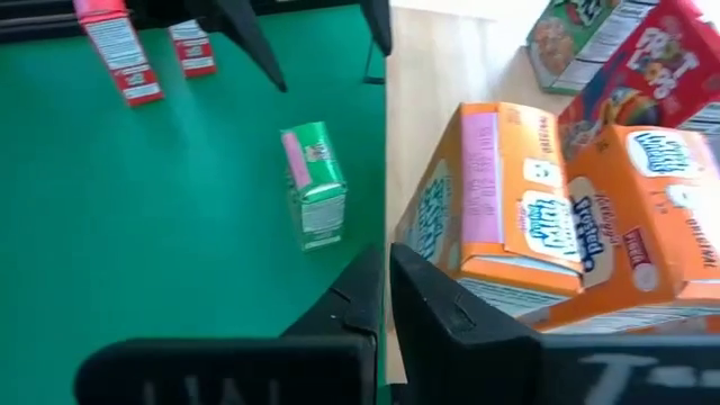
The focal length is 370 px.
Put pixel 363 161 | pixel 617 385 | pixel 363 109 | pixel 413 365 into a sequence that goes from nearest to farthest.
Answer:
pixel 617 385 → pixel 413 365 → pixel 363 161 → pixel 363 109

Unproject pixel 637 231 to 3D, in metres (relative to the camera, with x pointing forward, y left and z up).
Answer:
(0.133, -0.103, -0.011)

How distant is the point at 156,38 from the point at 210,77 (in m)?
0.11

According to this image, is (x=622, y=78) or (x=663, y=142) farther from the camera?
(x=622, y=78)

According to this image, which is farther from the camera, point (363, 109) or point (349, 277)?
point (363, 109)

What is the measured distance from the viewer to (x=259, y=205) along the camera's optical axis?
16.03 inches

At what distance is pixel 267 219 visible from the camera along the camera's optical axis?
1.310ft

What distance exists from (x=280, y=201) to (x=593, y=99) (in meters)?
0.31

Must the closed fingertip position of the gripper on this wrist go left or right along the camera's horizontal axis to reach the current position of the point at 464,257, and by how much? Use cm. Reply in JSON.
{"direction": "right", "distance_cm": 2.3}

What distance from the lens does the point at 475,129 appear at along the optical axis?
137 mm

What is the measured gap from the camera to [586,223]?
159 millimetres

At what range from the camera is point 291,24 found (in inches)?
21.96

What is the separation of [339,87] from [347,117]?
0.05 meters

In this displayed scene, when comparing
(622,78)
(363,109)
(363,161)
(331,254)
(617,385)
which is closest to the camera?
(617,385)

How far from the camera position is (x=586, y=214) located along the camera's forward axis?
16.0 centimetres

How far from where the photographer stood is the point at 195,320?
1.124 ft

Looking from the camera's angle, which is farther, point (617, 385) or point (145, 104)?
point (145, 104)

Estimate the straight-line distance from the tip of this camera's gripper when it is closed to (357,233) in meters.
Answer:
0.30

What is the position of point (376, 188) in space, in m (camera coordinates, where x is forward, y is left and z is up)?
(0.436, -0.023, 0.014)

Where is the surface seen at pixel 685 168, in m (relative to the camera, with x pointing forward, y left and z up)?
(0.137, -0.125, 0.012)

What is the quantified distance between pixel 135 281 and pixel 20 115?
0.27m

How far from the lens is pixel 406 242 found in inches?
7.98

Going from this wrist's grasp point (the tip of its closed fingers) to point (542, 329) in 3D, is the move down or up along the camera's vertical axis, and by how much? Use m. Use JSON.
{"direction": "down", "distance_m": 0.046}

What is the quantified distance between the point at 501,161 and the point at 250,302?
298mm

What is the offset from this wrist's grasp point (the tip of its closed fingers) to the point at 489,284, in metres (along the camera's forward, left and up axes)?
(0.007, -0.032, -0.008)

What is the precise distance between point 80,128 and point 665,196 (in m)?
0.54

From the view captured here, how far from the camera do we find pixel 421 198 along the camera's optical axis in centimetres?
18.9
